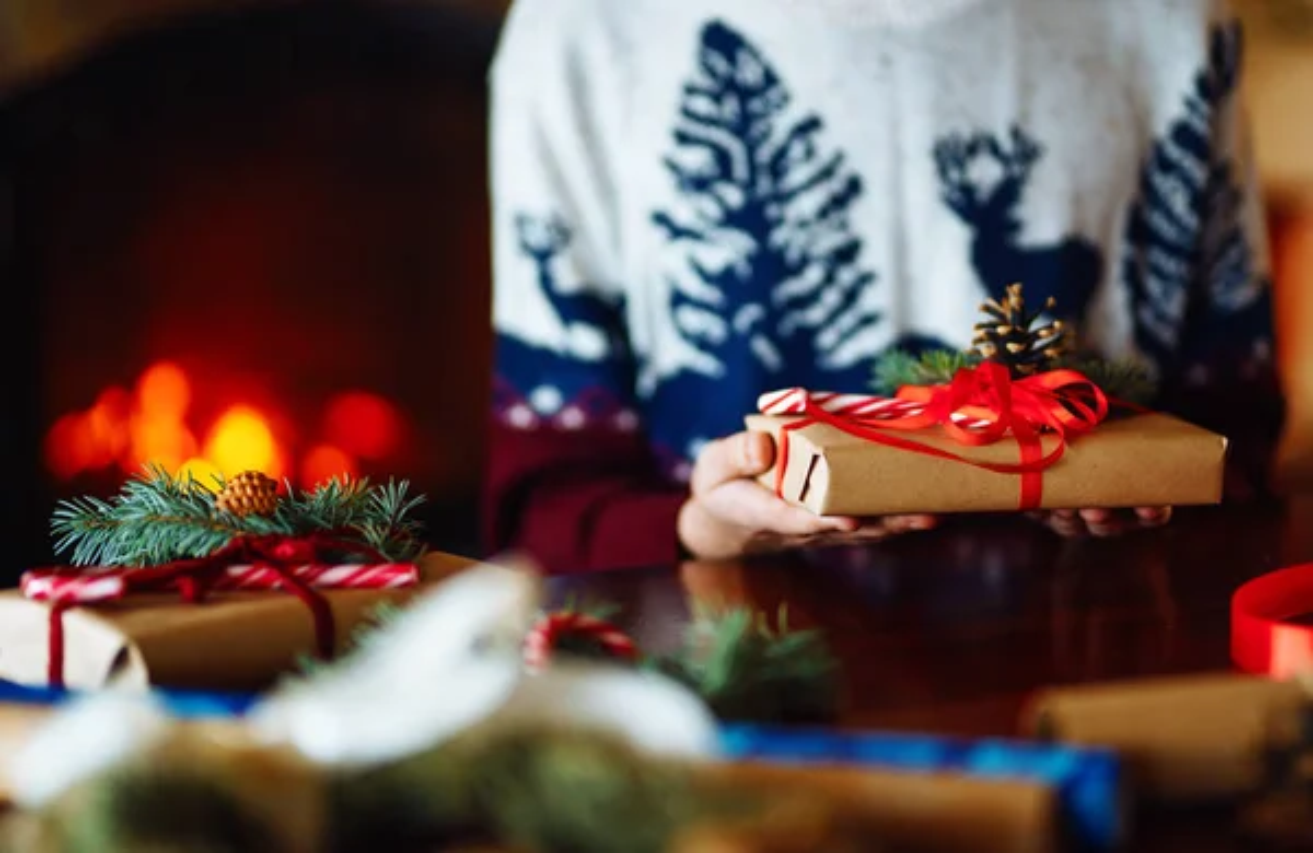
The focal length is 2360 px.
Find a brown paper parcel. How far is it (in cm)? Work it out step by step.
Pixel: (970, 488)
Edge pixels: (764, 475), (1224, 462)
Span in pixels = √((1224 - 764)² + (475 - 462)²) = 460 px
Real span ≈ 23.8 cm
Distance from the camera = focal length · real span / span in pixels = 2360 · 23.8 / 460 = 122.1 cm
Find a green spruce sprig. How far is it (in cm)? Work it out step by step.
Pixel: (204, 528)
Edge pixels: (51, 523), (419, 506)
Span in pixels = √((419 - 51)² + (523 - 506)²) = 368 px
Real span ≈ 16.8 cm
Distance from the camera = focal length · real span / span in pixels = 2360 · 16.8 / 368 = 107.7 cm
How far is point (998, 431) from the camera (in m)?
1.21
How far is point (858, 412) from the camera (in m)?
1.25
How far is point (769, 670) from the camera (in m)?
0.91
